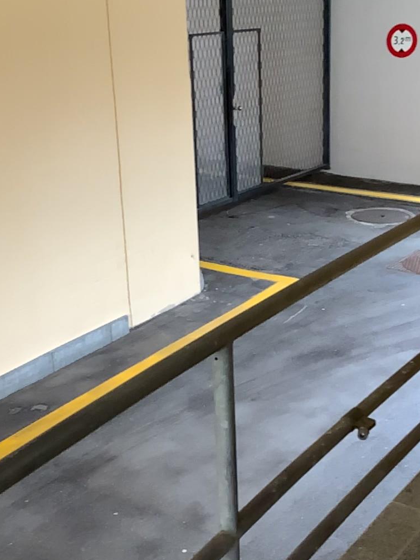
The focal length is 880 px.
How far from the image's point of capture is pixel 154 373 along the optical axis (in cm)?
164

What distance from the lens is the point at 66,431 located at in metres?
1.36

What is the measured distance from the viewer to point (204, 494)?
15.0 feet

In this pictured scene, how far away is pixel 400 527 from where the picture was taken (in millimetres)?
2689

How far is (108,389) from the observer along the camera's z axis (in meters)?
1.50
